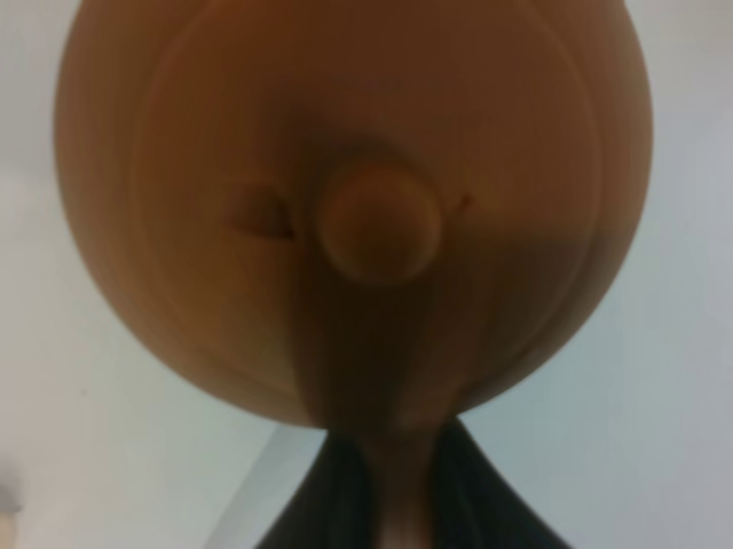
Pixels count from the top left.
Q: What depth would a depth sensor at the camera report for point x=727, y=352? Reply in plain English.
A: The z-distance from the camera to point x=727, y=352 is 35.0 cm.
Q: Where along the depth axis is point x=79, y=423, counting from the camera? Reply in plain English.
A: Point x=79, y=423 sits 30.5 cm from the camera.
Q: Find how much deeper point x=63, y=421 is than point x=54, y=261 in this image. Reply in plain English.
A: With point x=54, y=261 set to zero depth, point x=63, y=421 sits at 7.1 cm.
